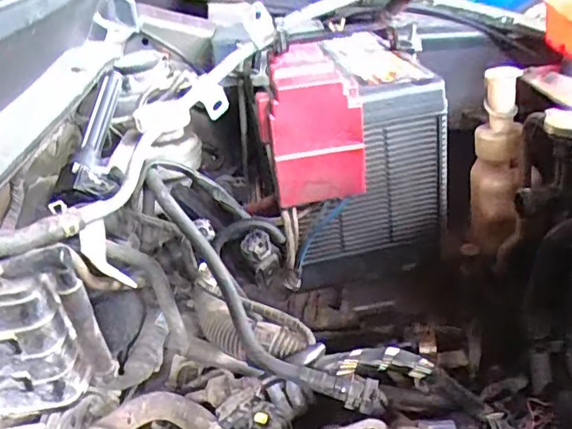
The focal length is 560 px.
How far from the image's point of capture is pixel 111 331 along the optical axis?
24.68 inches

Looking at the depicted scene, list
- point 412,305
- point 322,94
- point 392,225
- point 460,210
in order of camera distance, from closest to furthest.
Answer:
point 322,94 < point 392,225 < point 460,210 < point 412,305

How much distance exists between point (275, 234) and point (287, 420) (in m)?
0.178

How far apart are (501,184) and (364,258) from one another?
20.6 cm

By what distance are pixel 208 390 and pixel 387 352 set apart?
21.7cm

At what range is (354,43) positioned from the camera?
607mm

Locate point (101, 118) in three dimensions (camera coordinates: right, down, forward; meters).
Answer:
(-0.187, -0.097, 0.577)

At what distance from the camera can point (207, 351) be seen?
494 mm

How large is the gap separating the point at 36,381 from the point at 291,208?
0.235 m

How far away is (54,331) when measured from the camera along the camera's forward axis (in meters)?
0.404

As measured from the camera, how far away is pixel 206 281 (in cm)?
46.9

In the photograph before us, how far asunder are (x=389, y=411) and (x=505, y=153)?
1.135 feet

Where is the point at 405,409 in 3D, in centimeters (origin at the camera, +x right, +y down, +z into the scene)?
(11.1, 18.1, 51.7)

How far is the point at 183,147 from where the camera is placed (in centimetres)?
57.6

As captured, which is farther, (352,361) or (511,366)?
(511,366)

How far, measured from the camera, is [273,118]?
0.433 m

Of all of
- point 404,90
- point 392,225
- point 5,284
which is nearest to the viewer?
point 5,284

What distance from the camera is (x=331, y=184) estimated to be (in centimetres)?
46.7

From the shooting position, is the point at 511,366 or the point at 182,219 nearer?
the point at 182,219

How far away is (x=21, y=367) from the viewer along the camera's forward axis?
405mm

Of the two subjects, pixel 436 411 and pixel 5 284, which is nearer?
pixel 5 284

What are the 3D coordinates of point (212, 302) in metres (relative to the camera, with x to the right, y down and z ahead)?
(-0.063, 0.075, 0.483)

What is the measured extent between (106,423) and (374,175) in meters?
0.330
